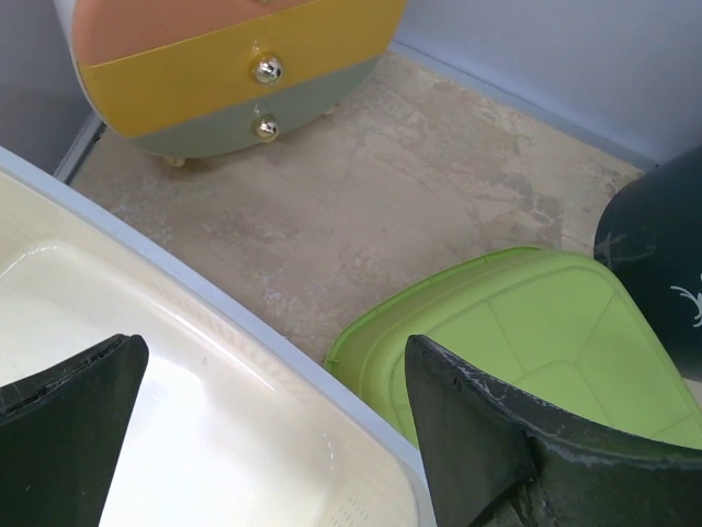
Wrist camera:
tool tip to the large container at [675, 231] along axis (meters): 0.19
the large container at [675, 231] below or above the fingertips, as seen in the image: above
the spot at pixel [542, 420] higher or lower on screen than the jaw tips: lower
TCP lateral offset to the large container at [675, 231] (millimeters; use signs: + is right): 312
